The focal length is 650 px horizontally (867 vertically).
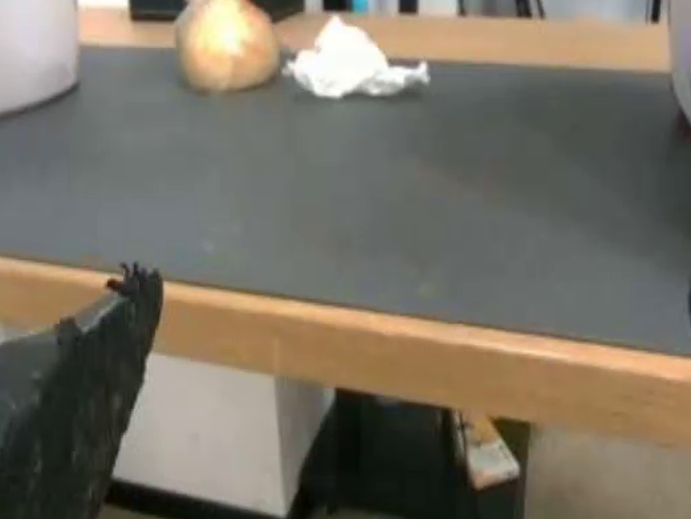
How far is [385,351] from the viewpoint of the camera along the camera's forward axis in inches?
9.43

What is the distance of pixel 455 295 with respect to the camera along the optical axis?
25.2 cm

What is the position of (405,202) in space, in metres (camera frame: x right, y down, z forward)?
(0.031, -0.022, 0.330)

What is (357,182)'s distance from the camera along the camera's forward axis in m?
0.357

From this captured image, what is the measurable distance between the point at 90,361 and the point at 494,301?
173mm

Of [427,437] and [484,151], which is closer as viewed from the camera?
[484,151]

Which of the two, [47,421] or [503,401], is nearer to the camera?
[47,421]

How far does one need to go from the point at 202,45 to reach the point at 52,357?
46.5 centimetres

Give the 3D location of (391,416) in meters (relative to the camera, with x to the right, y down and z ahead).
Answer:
(0.108, 0.269, 1.473)

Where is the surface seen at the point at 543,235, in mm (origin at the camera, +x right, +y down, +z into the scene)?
(91, -8, 292)

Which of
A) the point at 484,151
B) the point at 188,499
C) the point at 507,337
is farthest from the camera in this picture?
the point at 188,499

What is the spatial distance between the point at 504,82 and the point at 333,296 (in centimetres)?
32.0

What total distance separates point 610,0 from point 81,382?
306.8cm

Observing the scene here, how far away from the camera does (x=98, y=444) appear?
10.5 cm

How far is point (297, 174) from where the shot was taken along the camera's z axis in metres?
0.369

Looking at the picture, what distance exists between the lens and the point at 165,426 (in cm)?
131.9

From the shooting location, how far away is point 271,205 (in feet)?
1.098

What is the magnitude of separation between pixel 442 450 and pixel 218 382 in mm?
492

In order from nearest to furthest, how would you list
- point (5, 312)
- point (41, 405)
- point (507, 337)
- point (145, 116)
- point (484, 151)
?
point (41, 405), point (507, 337), point (5, 312), point (484, 151), point (145, 116)

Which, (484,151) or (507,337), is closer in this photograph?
(507,337)

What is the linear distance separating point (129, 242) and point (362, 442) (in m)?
1.159

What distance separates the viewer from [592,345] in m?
0.220

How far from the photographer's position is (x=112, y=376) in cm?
11.0
